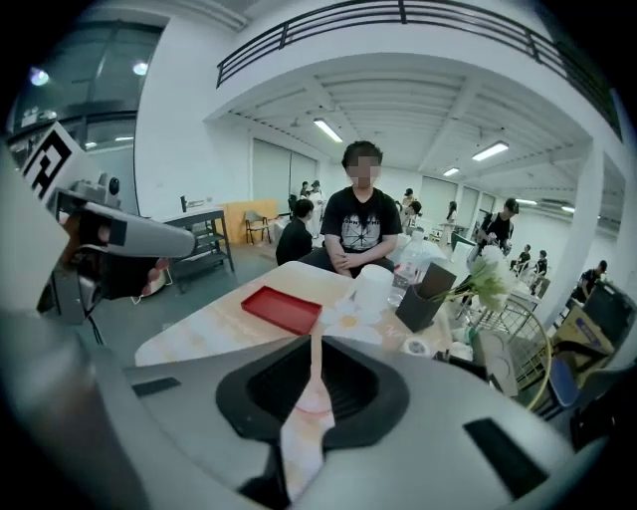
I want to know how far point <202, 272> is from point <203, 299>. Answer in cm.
Roughly 62.4 centimeters.
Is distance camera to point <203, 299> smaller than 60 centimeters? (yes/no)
No.
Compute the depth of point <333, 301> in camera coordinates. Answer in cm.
Roughly 42.7 centimeters.
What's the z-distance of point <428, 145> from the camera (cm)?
Roughly 278.4 centimeters.
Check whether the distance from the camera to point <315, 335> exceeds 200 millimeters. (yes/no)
Yes.
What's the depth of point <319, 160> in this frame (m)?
Roughly 4.814 meters.
